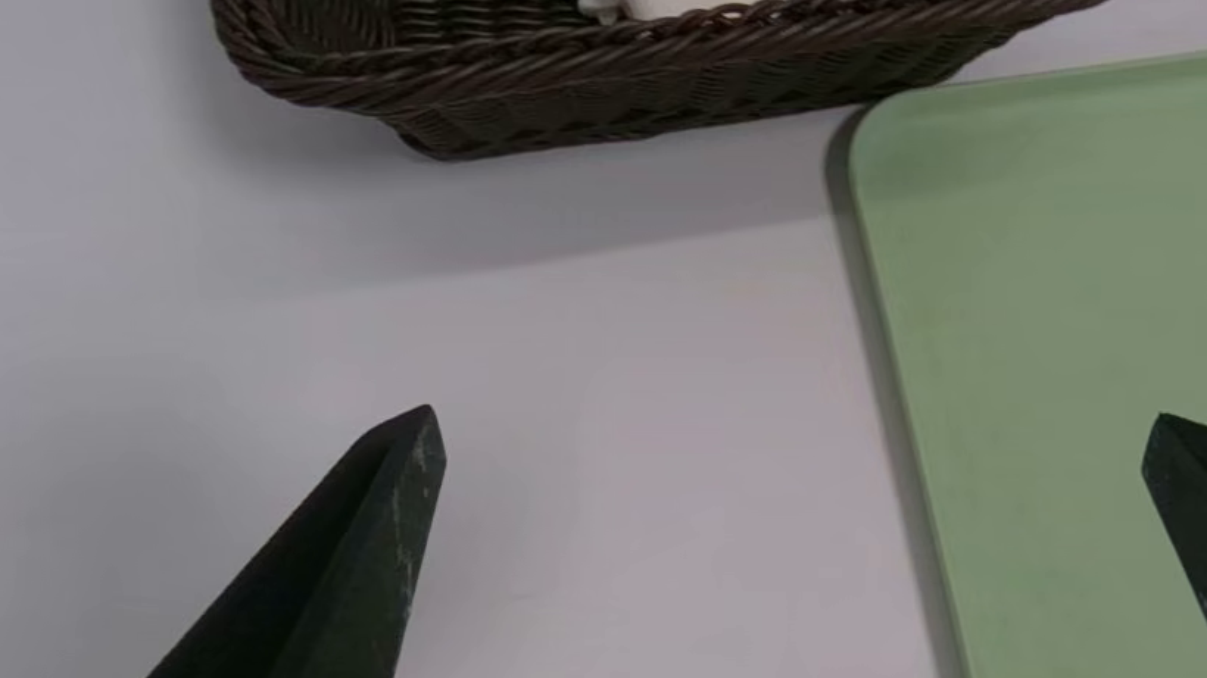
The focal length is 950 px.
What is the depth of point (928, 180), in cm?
39.0
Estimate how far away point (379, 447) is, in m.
0.11
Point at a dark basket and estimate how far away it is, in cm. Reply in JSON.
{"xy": [433, 0], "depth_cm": 39.4}
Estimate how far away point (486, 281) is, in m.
0.37
